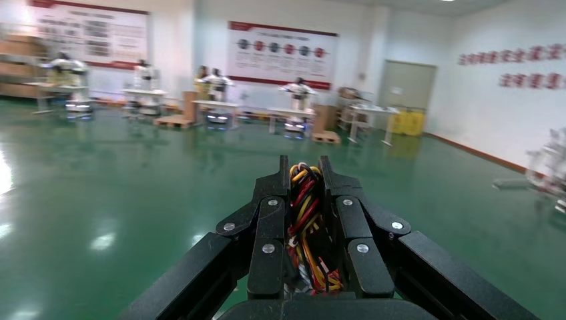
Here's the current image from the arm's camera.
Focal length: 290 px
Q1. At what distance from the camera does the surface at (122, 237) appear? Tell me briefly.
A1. That's 8.0 feet.

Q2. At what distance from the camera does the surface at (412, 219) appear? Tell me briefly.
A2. That's 11.8 feet.

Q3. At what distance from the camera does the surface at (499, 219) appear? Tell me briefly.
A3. That's 12.9 feet.

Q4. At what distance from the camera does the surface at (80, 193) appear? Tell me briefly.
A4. That's 10.2 feet.

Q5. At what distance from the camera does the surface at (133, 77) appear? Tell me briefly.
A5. That's 28.7 feet.

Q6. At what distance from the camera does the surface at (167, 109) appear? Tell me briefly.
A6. That's 29.8 feet.

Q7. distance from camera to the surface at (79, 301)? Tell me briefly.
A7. About 5.7 feet.

